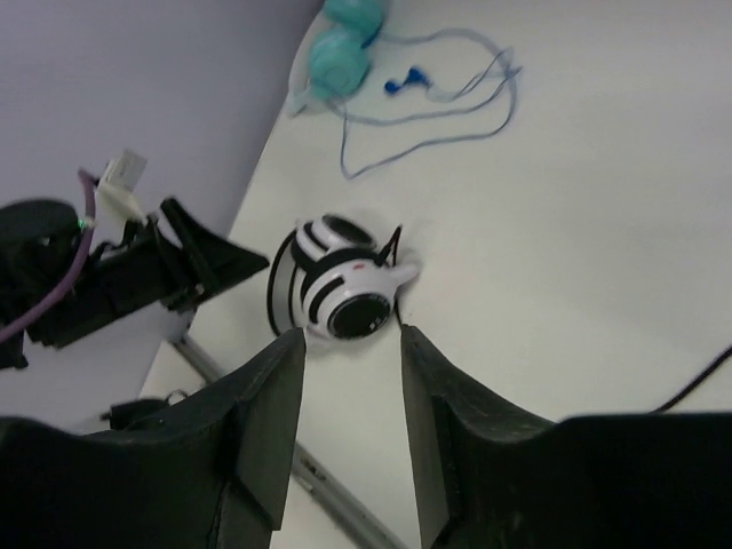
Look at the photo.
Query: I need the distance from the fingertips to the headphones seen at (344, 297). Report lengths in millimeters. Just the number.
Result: 273
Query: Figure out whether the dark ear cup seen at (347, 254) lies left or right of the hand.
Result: left
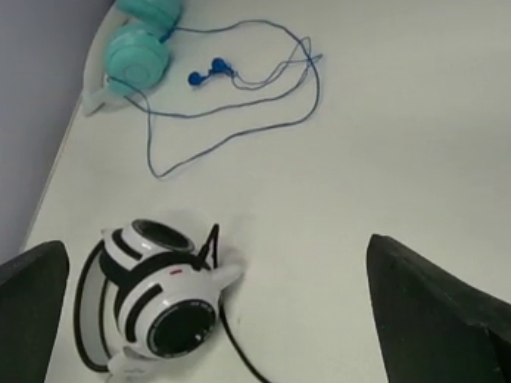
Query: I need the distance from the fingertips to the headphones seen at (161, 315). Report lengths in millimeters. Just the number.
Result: 364
